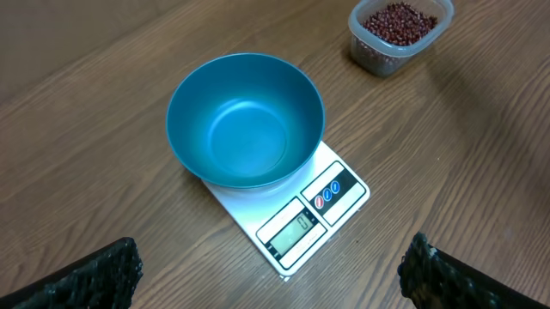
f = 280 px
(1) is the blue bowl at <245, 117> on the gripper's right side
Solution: nope
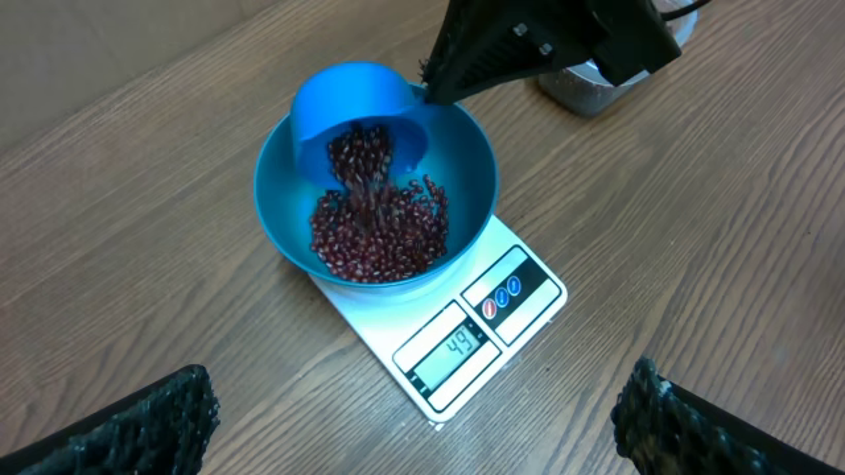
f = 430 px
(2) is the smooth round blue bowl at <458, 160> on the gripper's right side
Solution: yep
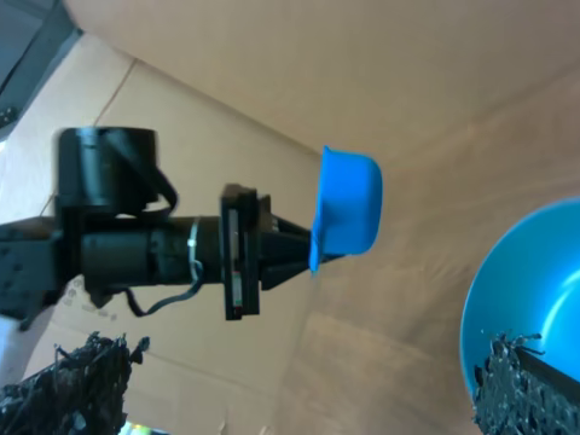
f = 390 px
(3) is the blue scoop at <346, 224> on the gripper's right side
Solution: yep
